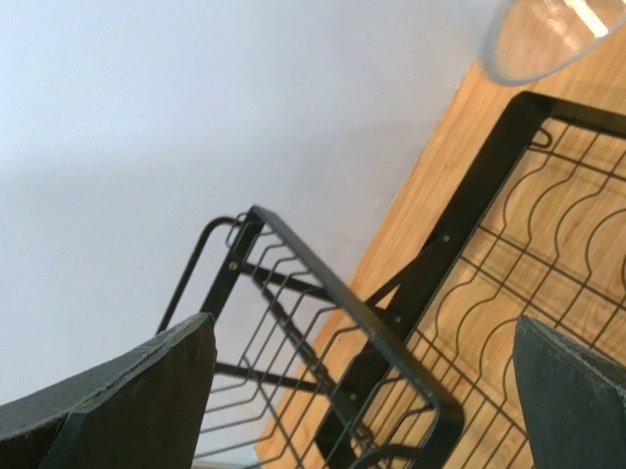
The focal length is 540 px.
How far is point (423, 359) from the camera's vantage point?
0.541 metres

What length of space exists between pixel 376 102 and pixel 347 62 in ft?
0.195

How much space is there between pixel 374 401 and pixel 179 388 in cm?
50.2

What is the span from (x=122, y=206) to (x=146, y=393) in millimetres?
503

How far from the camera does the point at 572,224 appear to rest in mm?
464

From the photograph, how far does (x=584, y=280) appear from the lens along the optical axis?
0.435 meters

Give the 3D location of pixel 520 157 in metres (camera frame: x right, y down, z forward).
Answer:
(0.205, -0.076, 0.517)

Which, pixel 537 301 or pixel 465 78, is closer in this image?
pixel 537 301

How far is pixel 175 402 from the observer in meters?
0.118

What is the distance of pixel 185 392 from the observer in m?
0.124

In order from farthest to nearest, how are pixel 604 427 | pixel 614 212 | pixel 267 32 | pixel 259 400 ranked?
1. pixel 259 400
2. pixel 267 32
3. pixel 614 212
4. pixel 604 427

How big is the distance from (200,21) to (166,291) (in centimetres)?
29.0

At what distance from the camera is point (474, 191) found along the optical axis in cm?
51.9

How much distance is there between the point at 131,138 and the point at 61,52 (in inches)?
3.65

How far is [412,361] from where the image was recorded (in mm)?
242

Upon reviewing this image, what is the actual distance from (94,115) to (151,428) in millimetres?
487

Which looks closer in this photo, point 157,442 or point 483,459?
point 157,442

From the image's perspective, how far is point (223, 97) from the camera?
1.869ft

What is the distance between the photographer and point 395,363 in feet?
0.787

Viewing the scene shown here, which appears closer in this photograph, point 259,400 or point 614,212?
point 614,212

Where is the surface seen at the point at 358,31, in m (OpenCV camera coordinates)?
(0.051, -0.222, 0.596)

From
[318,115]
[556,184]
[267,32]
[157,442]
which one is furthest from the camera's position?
[318,115]

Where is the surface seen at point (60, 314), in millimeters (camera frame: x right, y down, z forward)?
(-266, 86, 593)
